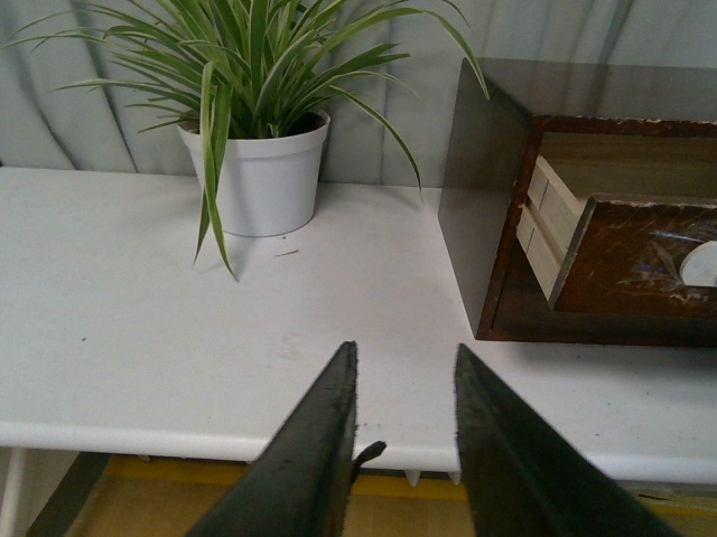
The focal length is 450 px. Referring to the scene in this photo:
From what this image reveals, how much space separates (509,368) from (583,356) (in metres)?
0.076

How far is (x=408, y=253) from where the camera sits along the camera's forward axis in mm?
556

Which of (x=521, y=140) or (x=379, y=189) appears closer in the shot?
(x=521, y=140)

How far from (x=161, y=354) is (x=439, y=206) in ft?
1.435

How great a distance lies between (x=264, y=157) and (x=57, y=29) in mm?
358

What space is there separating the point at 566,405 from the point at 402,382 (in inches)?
5.27

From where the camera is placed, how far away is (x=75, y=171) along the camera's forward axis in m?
0.722

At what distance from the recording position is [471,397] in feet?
0.277

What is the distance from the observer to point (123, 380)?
368 mm

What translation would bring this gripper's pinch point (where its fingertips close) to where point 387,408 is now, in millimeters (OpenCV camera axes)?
(12, 88, 252)

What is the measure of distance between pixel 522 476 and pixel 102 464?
4.283 feet

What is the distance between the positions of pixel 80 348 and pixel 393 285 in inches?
12.18

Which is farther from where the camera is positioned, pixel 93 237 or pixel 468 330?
pixel 93 237

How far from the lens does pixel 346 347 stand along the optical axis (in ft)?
0.314

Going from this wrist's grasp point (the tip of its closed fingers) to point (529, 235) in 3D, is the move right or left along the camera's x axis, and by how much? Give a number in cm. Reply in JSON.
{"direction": "right", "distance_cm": 11.6}

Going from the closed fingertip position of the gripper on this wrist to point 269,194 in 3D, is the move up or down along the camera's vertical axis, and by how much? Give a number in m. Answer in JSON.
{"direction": "up", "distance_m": 0.115}

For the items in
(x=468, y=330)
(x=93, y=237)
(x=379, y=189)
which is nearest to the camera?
(x=468, y=330)

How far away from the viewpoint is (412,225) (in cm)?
61.8

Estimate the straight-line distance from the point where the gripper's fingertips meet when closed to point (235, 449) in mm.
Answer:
270

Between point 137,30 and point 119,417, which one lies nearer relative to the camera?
point 119,417

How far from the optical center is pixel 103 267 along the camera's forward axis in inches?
19.70

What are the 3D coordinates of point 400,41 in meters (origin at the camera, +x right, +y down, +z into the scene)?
(0.056, -0.308, 0.588)

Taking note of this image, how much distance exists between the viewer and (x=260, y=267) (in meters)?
0.514

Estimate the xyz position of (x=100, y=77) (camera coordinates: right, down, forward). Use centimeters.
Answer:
(-36.8, -28.2, 63.2)

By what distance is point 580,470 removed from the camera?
0.211 feet

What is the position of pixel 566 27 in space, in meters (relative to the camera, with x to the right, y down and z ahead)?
(0.265, -0.315, 0.563)

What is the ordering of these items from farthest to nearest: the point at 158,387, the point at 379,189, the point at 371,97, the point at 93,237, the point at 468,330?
the point at 379,189 → the point at 371,97 → the point at 93,237 → the point at 468,330 → the point at 158,387
